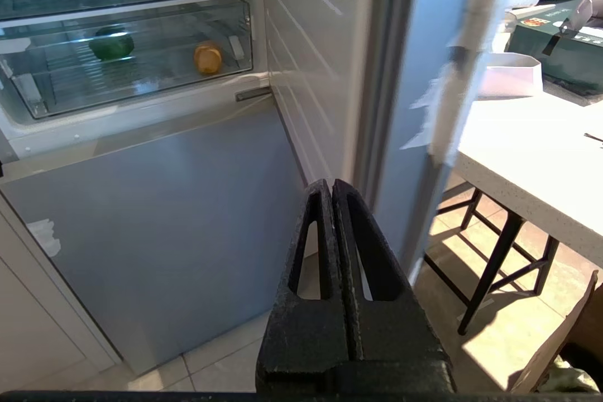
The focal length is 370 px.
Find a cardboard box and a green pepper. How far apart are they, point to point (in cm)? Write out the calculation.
Cardboard box: at (593, 60), depth ≈ 68.3 cm
Green pepper: at (111, 48), depth ≈ 68.6 cm
Offset in the image plane ≈ 91.2 cm
Depth offset = 68.6 - 68.3 = 0.3 cm
Total distance = √(offset in the image plane² + depth offset²) = √(91.2² + 0.3²) = 91.2 cm
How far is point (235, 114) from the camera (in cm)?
80.5
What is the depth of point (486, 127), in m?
0.624
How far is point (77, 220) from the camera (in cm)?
73.9
